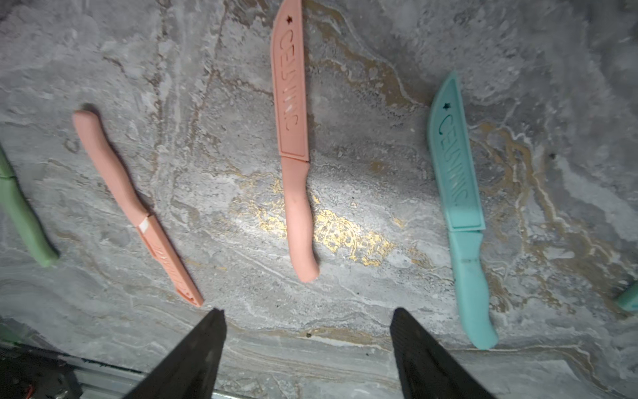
Projected onto the approach axis, the distance from the fingertips to the mint-green knife at (448, 142) comes to 63 millimetres.
Measured left/right from the fingertips, the salmon-pink knife at (286, 45) sits 14 millimetres left.
With respect to the gripper tips, the lateral displacement of the mint-green knife at (448, 142) is 78 millimetres right.
The salmon-pink knife at (286, 45) lies ahead of the gripper tips, along the gripper axis, by 86 millimetres.
